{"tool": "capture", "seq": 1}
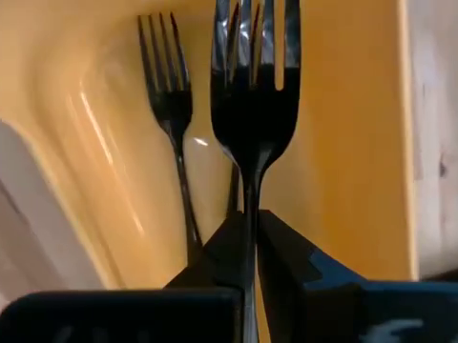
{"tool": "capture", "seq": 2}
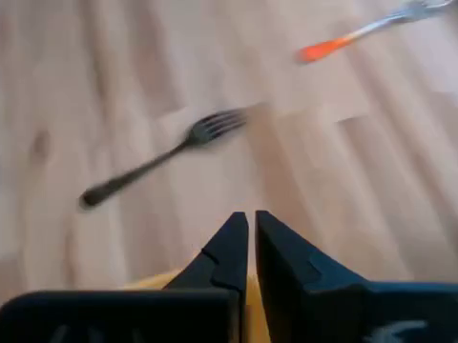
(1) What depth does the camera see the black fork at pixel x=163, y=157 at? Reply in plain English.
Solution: Depth: 30cm.
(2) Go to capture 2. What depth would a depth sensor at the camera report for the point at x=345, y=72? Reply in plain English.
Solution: 32cm, roughly.
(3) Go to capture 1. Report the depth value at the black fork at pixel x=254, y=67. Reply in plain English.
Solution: Maybe 10cm.
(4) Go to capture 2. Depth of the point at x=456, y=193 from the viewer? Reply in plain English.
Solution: It's 27cm away.
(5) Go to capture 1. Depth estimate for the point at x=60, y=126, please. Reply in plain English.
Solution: Roughly 17cm from the viewpoint.
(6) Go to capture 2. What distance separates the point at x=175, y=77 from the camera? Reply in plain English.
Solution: Approximately 32cm.
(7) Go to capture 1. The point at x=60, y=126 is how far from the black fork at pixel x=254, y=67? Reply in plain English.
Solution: About 13cm.
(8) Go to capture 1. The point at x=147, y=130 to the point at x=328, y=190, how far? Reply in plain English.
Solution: I get 12cm.
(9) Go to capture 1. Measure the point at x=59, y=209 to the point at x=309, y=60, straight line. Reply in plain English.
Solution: About 17cm, straight-line.
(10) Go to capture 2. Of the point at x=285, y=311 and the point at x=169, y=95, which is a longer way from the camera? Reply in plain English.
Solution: The point at x=169, y=95 is more distant.
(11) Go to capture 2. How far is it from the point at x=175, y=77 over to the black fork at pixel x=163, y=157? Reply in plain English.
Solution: It's about 9cm.
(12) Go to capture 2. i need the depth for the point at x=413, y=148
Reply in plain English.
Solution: Estimated at 29cm.
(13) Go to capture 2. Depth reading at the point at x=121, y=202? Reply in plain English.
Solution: About 28cm from the camera.
